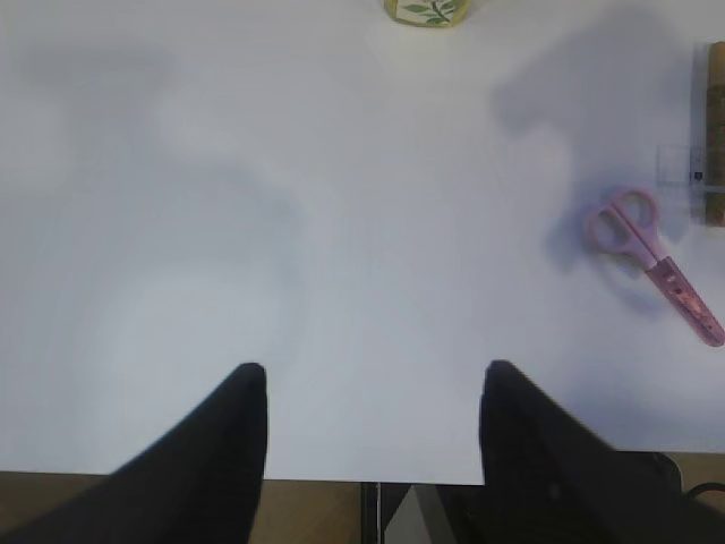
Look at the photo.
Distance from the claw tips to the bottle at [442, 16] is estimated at 32.5 cm.
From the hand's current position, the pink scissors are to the right.
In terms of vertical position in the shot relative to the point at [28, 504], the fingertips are further up.
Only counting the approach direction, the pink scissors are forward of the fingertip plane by 25.9 cm.
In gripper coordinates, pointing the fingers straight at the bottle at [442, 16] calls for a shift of 4.9 cm right and 8.7 cm up.
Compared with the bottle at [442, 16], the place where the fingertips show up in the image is lower.
